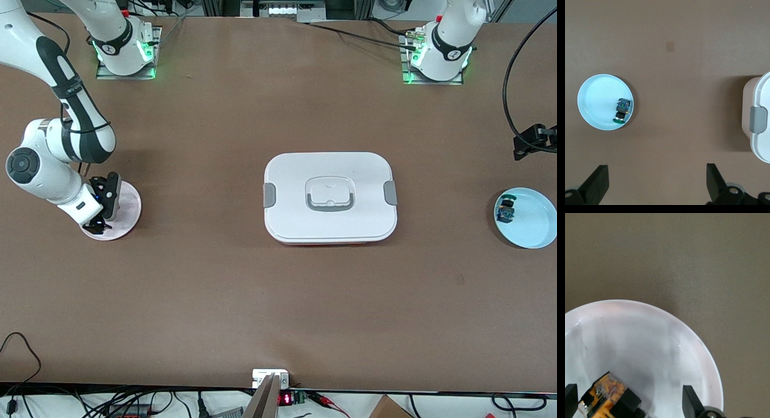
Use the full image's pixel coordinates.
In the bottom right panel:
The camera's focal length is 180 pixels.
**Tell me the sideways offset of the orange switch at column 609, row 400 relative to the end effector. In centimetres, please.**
left 1.6 centimetres

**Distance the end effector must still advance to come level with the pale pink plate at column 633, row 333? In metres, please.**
0.012 metres

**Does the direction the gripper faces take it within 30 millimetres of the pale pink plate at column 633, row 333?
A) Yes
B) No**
B) No

